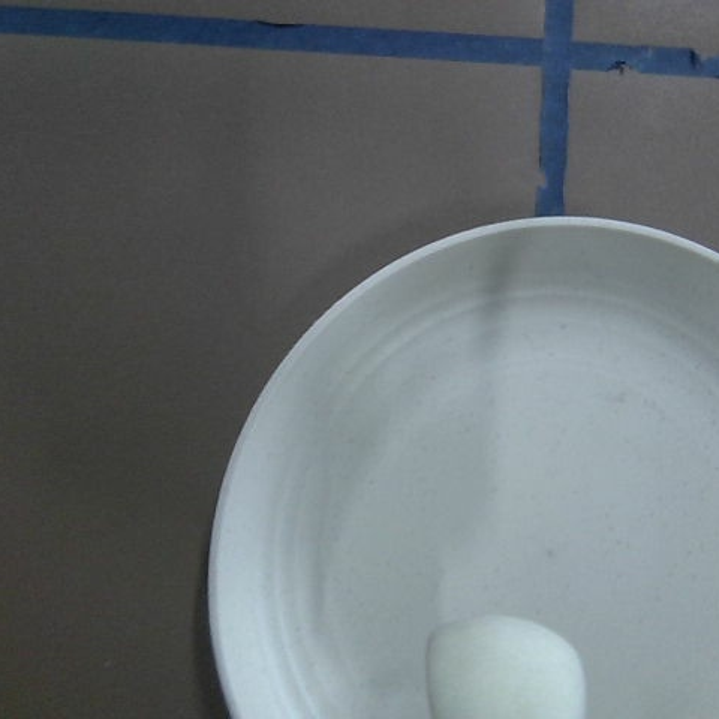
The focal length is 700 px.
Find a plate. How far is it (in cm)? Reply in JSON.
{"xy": [563, 423], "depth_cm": 22.7}
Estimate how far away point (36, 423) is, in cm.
22.5
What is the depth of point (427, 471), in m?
0.22
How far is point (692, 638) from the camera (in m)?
0.22
